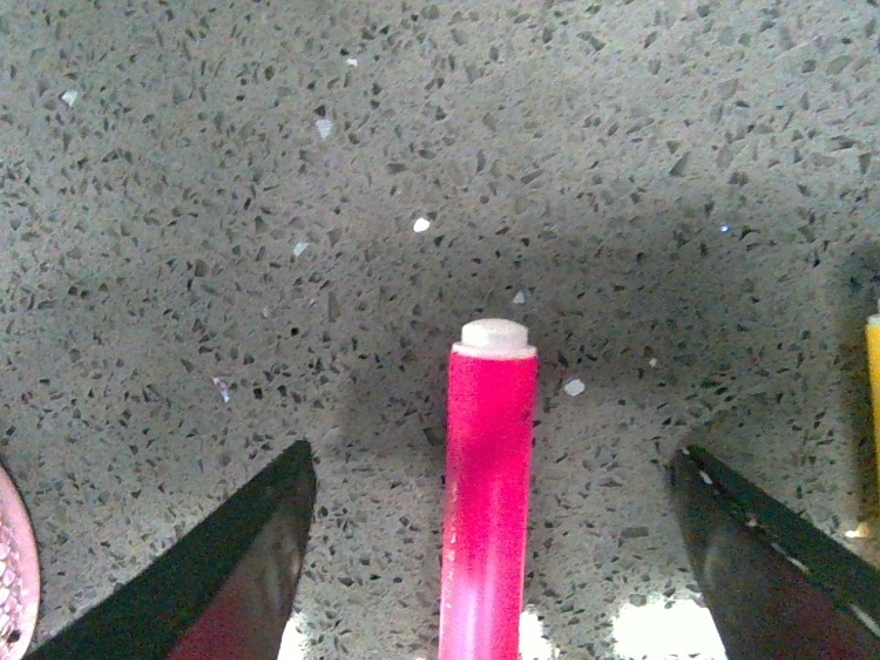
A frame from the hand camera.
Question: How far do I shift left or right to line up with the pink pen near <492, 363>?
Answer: 1mm right

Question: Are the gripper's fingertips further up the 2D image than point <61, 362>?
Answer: no

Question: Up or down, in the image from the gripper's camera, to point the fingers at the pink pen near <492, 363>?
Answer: up

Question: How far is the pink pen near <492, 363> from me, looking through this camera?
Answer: about 92mm

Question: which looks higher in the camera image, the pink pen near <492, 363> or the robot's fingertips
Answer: the pink pen near <492, 363>

